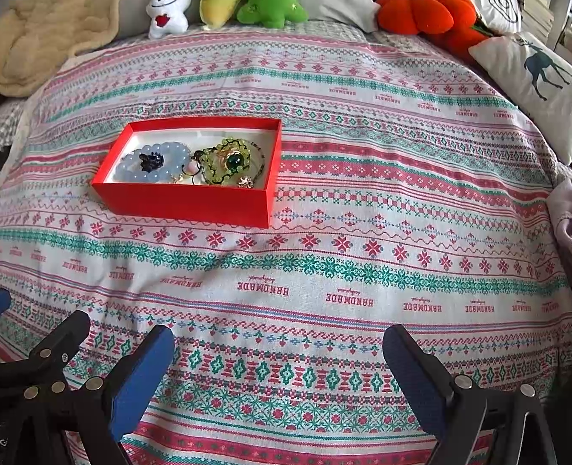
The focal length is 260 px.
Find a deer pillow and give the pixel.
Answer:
(544, 81)

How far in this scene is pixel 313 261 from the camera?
217 millimetres

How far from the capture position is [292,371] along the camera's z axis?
17.5cm

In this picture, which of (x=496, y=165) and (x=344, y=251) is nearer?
(x=344, y=251)

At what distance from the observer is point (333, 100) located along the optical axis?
346 mm

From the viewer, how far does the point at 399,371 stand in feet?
0.28

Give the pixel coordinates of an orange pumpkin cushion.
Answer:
(424, 10)

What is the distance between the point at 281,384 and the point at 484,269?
0.773ft

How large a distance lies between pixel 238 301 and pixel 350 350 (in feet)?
0.33

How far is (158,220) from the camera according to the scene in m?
0.25

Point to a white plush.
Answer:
[169,9]

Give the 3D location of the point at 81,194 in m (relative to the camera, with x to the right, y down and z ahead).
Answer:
(-0.244, -0.052, 0.242)

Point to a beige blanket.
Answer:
[41, 30]

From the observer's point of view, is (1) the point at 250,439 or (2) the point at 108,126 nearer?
(1) the point at 250,439

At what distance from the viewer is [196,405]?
0.15 meters

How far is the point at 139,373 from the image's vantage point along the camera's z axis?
0.07 metres

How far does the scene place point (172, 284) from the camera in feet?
0.67

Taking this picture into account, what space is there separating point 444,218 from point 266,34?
436mm

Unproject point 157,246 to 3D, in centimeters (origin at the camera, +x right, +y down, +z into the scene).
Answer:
(-12.2, 1.2, 22.8)

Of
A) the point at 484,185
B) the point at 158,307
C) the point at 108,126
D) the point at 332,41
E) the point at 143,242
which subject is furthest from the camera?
the point at 332,41

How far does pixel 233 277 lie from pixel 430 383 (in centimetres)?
16.9
